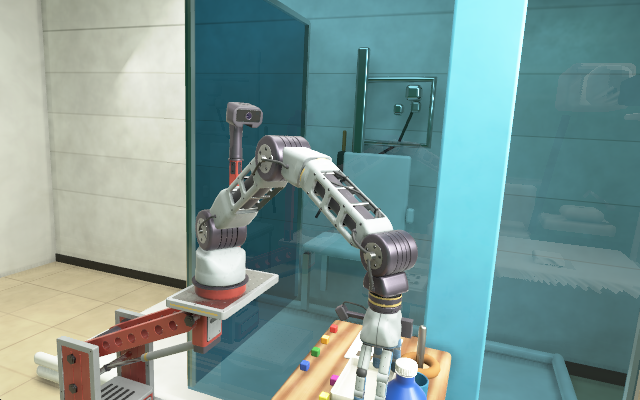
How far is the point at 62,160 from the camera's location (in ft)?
13.02

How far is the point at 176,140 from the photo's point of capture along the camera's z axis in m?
3.46

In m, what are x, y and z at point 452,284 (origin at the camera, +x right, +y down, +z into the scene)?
(0.394, 0.251, 1.261)

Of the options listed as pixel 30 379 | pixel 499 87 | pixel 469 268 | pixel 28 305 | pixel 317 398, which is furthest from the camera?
pixel 28 305

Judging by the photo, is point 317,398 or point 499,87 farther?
point 499,87

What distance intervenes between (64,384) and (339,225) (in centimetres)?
130.1

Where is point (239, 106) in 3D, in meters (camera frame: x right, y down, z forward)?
(-0.257, -0.299, 1.354)

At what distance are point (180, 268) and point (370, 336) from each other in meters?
3.20

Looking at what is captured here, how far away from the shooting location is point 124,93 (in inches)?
141.23

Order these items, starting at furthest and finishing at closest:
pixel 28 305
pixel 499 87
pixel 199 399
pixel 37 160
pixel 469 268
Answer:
pixel 37 160 → pixel 28 305 → pixel 199 399 → pixel 469 268 → pixel 499 87

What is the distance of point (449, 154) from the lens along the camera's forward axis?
121.1 centimetres

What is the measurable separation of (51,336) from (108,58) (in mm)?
2249

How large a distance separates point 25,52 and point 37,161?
95.6cm

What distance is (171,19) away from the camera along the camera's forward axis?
3313mm

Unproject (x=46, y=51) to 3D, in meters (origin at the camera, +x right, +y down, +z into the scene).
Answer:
(-2.479, -1.346, 3.842)

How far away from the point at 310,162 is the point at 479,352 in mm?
826

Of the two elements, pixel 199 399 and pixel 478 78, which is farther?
pixel 199 399

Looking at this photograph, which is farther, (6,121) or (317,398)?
(6,121)

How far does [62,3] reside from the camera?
369.2 cm

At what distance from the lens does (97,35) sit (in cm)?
360.3

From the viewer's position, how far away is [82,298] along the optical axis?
3.37m

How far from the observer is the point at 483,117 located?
1165 mm

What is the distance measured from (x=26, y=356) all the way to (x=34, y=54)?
267.4cm
